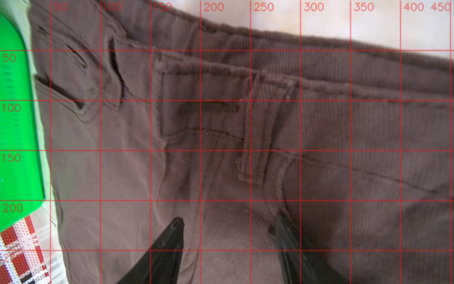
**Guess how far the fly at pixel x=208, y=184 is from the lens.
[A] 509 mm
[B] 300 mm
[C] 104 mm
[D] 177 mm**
[C] 104 mm

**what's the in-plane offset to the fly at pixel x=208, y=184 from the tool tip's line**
Left: 13 mm; up: 17 mm.

